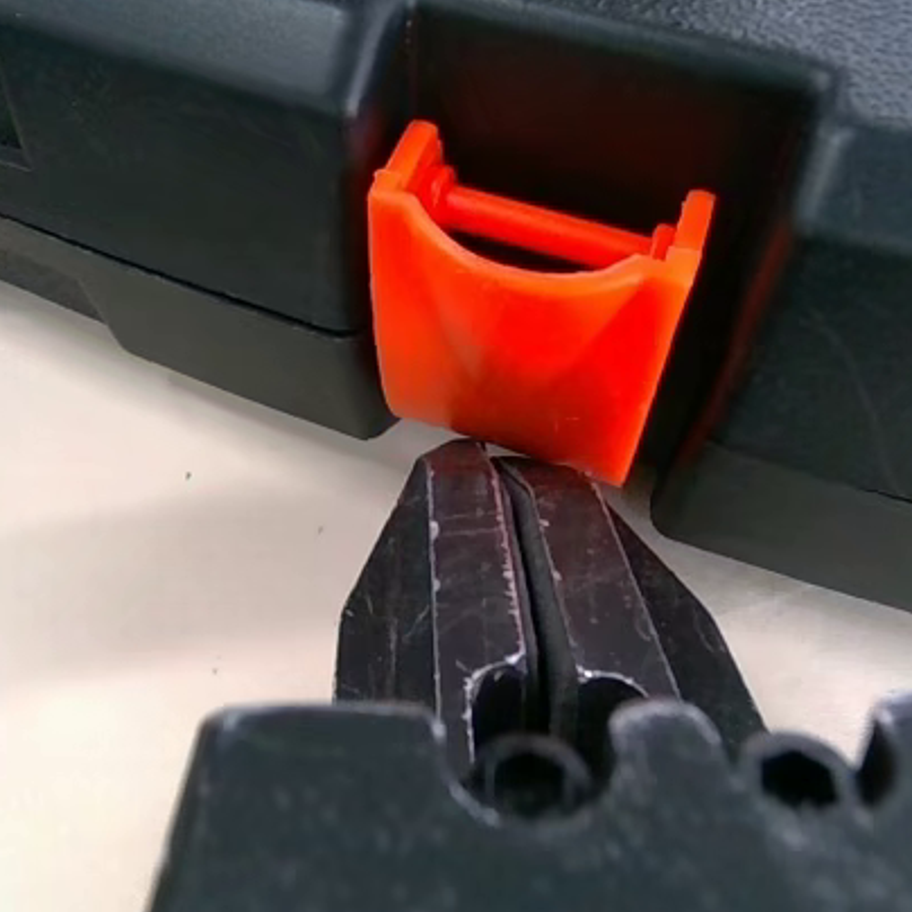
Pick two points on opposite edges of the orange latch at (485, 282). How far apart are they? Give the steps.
True span ≈ 2.5 cm
Endpoints: (370, 246), (671, 342)
Apparent span = sqrt((671 - 370)^2 + (342 - 246)^2) = 316 px
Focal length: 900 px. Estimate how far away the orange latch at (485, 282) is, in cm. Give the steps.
Depth = focal length * true span / apparent span = 900 * 2.5 / 316 = 7.1 cm
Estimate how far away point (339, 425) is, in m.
0.113
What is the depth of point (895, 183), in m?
0.059
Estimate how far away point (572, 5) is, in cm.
6.5
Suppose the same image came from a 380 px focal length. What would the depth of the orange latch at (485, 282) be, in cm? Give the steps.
Depth = focal length * true span / apparent span = 380 * 2.5 / 316 = 3.0 cm
